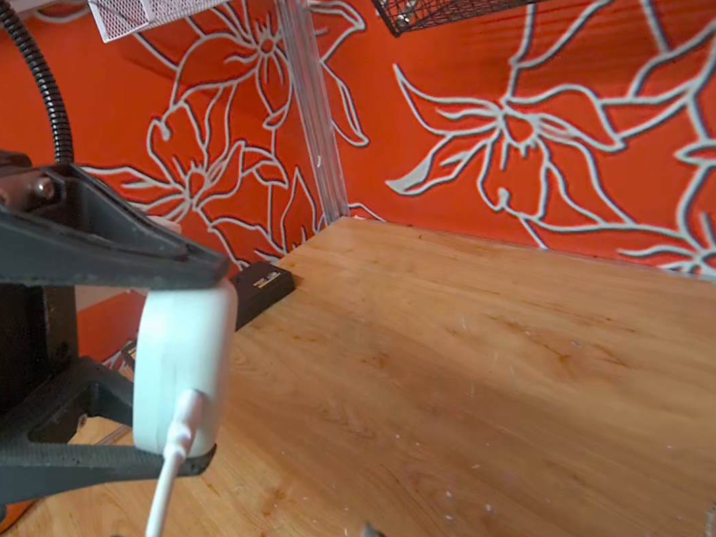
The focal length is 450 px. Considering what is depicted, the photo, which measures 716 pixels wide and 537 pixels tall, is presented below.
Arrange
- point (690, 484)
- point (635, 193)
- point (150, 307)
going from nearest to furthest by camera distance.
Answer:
point (150, 307), point (690, 484), point (635, 193)

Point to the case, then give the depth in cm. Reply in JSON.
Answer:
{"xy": [185, 355], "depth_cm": 11.9}

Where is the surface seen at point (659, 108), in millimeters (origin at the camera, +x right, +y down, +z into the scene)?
(273, -138, 527)

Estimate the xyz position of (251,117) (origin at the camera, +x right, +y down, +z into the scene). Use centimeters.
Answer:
(-17.4, -22.1, 71.1)

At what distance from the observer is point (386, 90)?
70.1 centimetres

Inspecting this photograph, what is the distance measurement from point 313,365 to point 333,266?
21.5 centimetres

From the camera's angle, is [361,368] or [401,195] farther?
[401,195]

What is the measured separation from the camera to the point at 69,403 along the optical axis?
15.1 centimetres

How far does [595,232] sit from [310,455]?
1.374 ft

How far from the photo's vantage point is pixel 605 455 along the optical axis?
1.237ft

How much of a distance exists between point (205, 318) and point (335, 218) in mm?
752

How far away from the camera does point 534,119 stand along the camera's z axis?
600 mm

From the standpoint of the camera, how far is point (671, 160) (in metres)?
0.54

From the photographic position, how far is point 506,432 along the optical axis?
40.5 centimetres

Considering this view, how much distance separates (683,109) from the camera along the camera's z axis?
51.7 centimetres

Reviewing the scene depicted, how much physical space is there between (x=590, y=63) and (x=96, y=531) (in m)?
0.65

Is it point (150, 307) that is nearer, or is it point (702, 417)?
point (150, 307)

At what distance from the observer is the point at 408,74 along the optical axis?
2.197 ft
